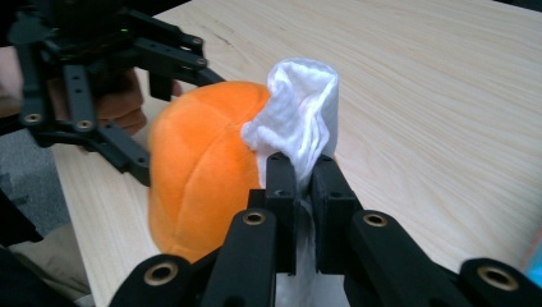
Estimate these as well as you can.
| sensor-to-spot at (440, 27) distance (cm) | 37.6 |
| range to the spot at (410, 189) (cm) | 22.9 |
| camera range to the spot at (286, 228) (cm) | 7.4 |
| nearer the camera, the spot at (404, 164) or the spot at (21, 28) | spot at (21, 28) |
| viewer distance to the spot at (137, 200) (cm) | 25.3 |
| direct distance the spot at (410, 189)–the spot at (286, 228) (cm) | 19.1 |
